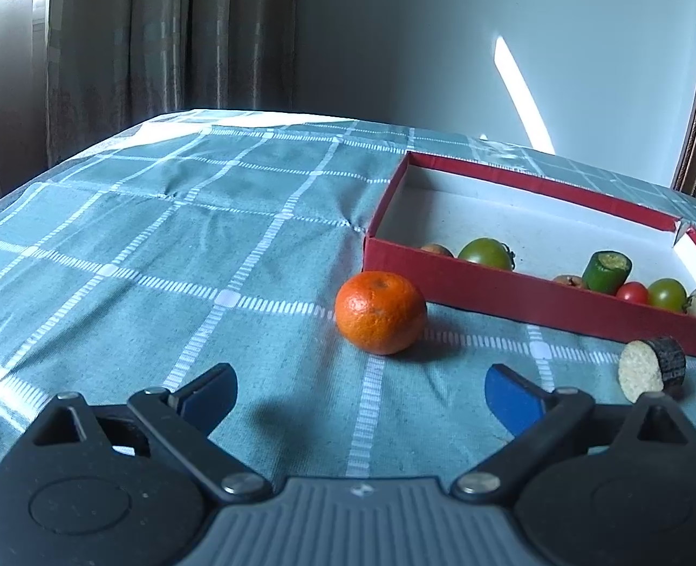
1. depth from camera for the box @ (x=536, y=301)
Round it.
21 cm.
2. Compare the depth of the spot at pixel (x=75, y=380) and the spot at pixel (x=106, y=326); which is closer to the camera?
The spot at pixel (x=75, y=380).
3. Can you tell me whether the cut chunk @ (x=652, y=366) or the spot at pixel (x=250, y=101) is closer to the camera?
The cut chunk @ (x=652, y=366).
